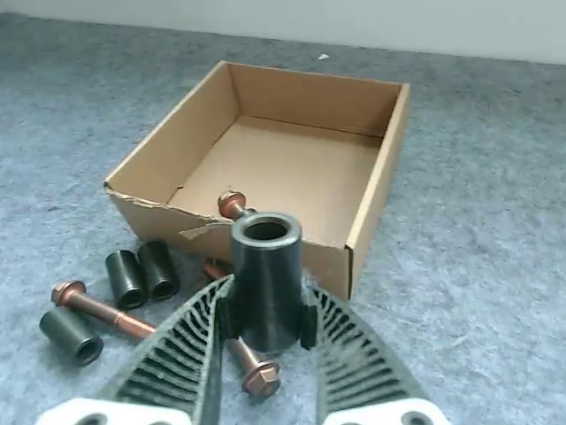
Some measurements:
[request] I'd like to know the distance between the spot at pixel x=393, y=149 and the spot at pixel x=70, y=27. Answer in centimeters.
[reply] 51.6 centimeters
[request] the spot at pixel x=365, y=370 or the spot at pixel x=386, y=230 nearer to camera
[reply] the spot at pixel x=365, y=370
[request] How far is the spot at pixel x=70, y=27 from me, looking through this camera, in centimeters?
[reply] 54.7 centimeters
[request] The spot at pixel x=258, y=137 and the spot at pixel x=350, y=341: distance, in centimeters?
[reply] 26.0 centimeters
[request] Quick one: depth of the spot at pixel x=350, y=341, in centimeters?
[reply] 9.6 centimeters
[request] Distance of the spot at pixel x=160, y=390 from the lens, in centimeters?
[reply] 8.0 centimeters
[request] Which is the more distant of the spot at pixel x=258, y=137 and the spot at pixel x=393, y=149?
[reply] the spot at pixel x=258, y=137
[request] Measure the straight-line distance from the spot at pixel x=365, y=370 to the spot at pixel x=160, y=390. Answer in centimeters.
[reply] 4.3 centimeters
